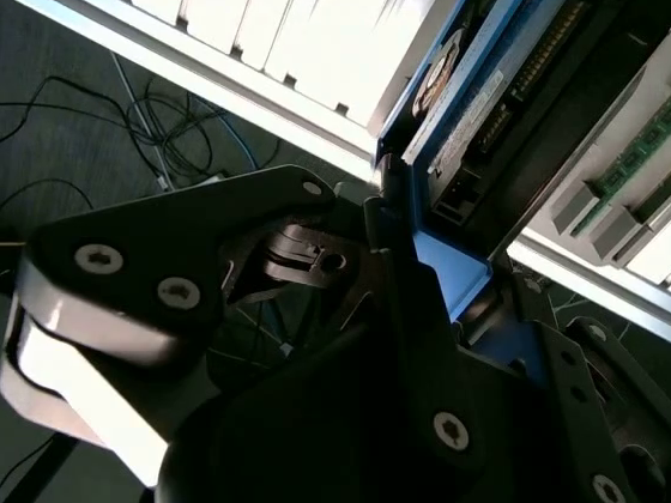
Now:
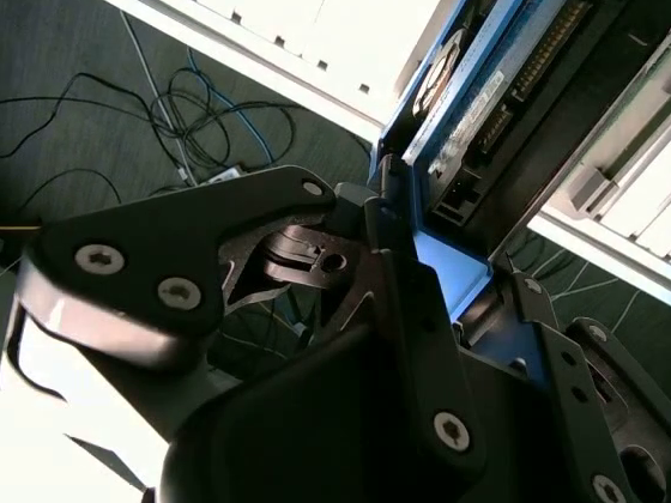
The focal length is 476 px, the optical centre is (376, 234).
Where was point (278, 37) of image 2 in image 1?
[237, 49]
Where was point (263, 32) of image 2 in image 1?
[218, 44]
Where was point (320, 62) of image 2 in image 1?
[287, 78]
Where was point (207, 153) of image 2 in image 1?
[189, 161]
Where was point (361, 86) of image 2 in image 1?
[338, 106]
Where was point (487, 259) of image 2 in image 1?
on the gripper
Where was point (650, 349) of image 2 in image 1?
[653, 362]
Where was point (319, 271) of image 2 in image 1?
on the gripper
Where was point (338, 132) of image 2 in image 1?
hidden
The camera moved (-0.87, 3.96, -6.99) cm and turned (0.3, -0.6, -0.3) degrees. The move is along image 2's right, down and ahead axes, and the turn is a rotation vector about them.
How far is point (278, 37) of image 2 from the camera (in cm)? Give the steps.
Same point in image 1: (237, 49)
Lens distortion: small
Corrected for the turn = (237, 49) rotated by (-0.3, 0.6, 0.3) degrees = (244, 52)
Parallax in x = 244 - 278 = -34 px
Pixels from centre = 244 - 376 = -132 px
Depth = (focal length × move right - pixels from centre × move ahead) / parallax = (476 × (-0.87) - (-132) × (-6.99)) / (-34) = (-414.12 - 922.68) / (-34) = -1336.8 / (-34) = 39.3 cm
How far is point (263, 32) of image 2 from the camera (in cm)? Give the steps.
Same point in image 1: (218, 44)
Lens distortion: small
Corrected for the turn = (218, 44) rotated by (-0.3, 0.6, 0.3) degrees = (225, 47)
Parallax in x = 225 - 263 = -38 px
Pixels from centre = 225 - 376 = -151 px
Depth = (focal length × move right - pixels from centre × move ahead) / parallax = (476 × (-0.87) - (-151) × (-6.99)) / (-38) = (-414.12 - 1055.49) / (-38) = -1469.61 / (-38) = 38.7 cm
